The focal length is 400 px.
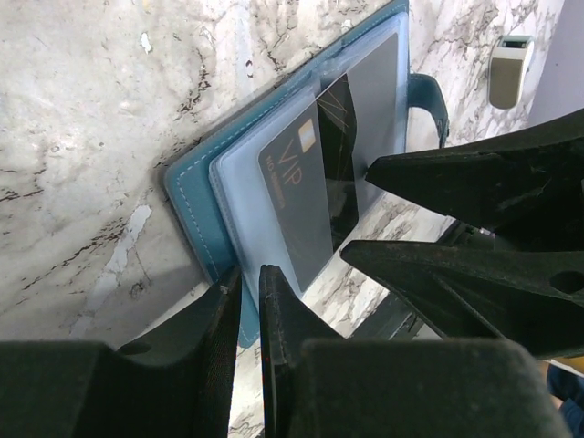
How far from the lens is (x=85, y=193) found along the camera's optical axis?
10.2 centimetres

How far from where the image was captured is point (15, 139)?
0.279ft

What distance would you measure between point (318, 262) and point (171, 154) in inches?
4.09

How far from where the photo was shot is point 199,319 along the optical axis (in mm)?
90

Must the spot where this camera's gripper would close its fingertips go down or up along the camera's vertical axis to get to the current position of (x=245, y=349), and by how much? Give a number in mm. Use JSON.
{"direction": "down", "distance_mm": 42}

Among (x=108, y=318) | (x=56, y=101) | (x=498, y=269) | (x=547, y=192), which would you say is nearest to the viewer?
(x=56, y=101)

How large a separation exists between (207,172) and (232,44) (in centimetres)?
4.2

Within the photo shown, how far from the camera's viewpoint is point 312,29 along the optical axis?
0.154m

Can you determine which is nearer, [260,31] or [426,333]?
[260,31]

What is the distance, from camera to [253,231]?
0.485 feet

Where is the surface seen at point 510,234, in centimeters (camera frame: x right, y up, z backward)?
(11.1, -0.8, -20.7)

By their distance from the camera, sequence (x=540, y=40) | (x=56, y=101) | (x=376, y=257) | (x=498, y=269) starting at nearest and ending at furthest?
(x=56, y=101) < (x=498, y=269) < (x=376, y=257) < (x=540, y=40)

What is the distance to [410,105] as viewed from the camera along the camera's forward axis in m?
0.230

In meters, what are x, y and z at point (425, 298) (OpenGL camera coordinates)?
(0.058, -0.035, -0.176)

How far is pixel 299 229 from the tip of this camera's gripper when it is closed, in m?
0.035

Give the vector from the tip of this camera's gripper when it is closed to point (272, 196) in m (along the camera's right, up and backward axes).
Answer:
(0.008, 0.029, -0.002)

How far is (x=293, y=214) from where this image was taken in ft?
0.546

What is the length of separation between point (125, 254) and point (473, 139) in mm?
372

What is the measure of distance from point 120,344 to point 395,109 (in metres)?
0.174

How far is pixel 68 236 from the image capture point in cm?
10.2

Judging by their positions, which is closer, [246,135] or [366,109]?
[246,135]

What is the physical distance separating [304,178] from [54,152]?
96mm

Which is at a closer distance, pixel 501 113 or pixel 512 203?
pixel 512 203

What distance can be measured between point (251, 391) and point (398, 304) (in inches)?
8.36

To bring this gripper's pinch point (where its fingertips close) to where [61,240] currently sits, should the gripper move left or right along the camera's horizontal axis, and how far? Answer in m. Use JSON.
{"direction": "left", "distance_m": 0.045}

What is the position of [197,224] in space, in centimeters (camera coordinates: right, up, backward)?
(-3.1, -0.2, -12.9)

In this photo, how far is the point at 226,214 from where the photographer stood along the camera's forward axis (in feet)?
0.448
